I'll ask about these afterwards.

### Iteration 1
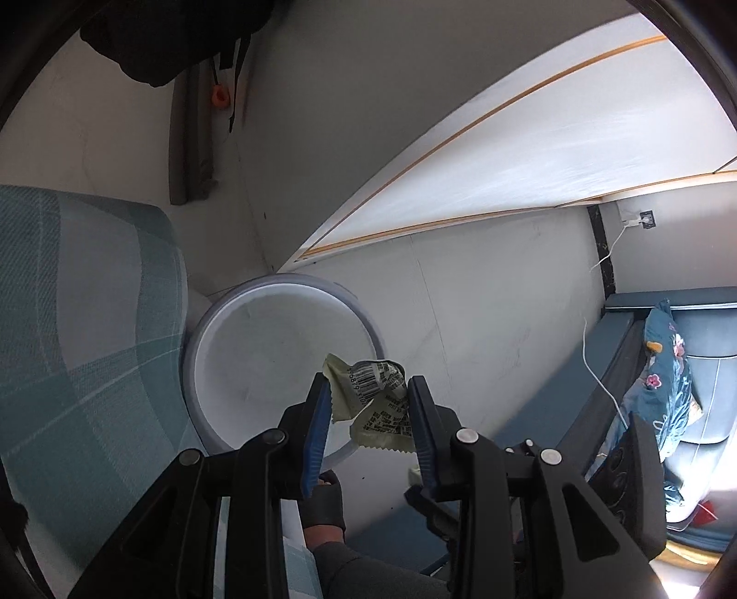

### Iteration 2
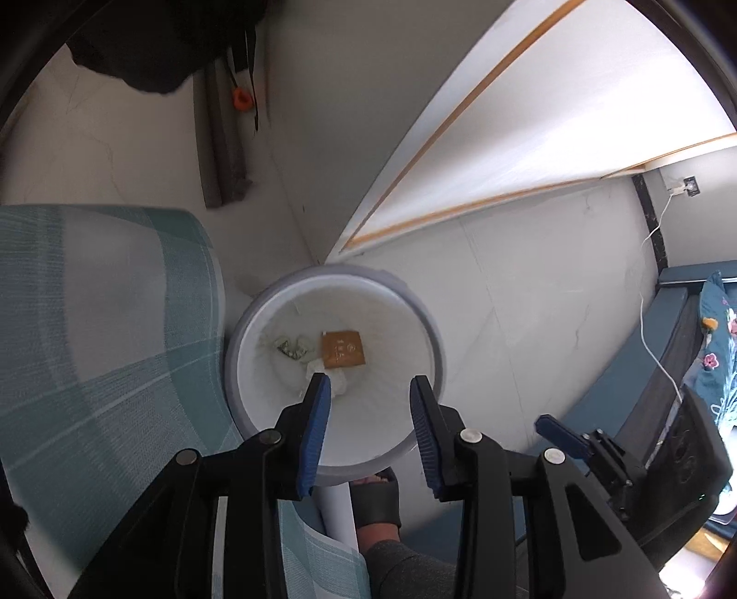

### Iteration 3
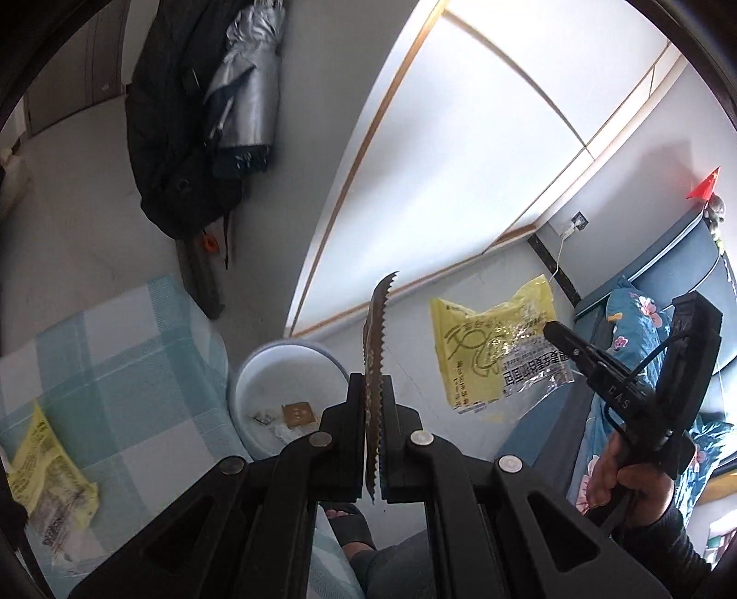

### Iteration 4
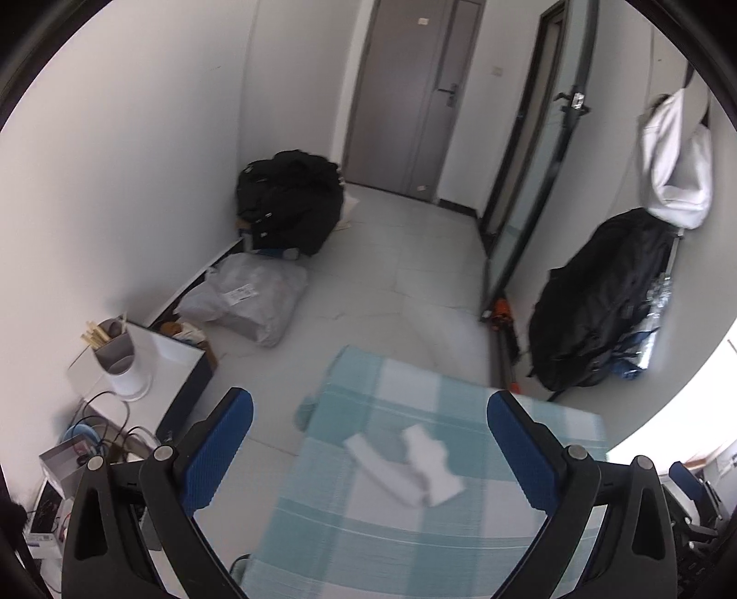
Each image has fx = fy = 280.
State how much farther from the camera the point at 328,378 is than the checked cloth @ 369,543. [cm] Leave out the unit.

13.2

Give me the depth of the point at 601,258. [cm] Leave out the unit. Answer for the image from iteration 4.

43.8

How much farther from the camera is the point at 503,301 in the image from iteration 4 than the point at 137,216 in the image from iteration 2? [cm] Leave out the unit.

103.5

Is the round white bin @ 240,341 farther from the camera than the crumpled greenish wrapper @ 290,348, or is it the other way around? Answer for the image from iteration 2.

crumpled greenish wrapper

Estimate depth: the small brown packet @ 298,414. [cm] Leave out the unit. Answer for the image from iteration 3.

55.0

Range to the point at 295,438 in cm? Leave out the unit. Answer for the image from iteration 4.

66.4

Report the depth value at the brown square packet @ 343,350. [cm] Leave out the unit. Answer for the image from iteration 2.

40.5

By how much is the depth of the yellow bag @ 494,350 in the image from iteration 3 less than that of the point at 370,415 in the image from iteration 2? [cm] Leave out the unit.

14.0

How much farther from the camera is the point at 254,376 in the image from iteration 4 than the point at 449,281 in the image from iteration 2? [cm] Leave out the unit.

26.2

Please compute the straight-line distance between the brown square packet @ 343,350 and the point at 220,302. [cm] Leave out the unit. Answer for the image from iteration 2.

22.4

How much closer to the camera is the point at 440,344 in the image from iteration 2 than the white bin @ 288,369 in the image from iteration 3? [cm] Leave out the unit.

25.6

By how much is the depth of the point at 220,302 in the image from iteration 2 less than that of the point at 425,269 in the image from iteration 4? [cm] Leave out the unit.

118.2

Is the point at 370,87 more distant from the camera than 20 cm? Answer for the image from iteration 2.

no

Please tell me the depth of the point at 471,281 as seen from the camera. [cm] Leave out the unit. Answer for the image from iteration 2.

52.3

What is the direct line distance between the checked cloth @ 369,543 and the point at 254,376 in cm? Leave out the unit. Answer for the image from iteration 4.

66.3

